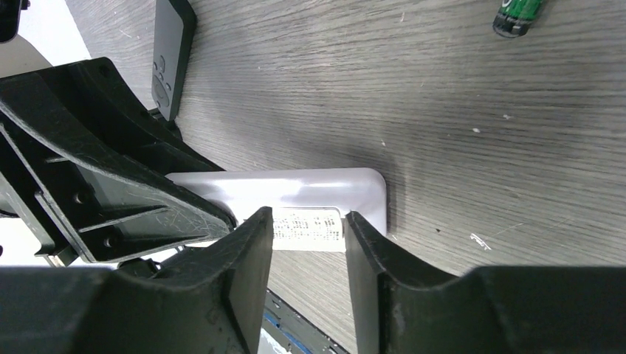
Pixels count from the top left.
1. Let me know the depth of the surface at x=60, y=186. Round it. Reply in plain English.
Close to 0.16 metres.
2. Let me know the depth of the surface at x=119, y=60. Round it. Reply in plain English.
Close to 0.43 metres.
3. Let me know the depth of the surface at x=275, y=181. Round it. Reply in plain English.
Close to 0.16 metres.
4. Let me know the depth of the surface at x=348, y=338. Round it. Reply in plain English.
Close to 0.28 metres.
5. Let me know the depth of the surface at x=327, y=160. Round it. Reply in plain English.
Close to 0.19 metres.
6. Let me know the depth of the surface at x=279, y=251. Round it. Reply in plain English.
Close to 0.31 metres.
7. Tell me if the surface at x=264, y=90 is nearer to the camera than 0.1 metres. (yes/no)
no
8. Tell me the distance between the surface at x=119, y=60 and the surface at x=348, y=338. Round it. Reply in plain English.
Just about 0.45 metres.
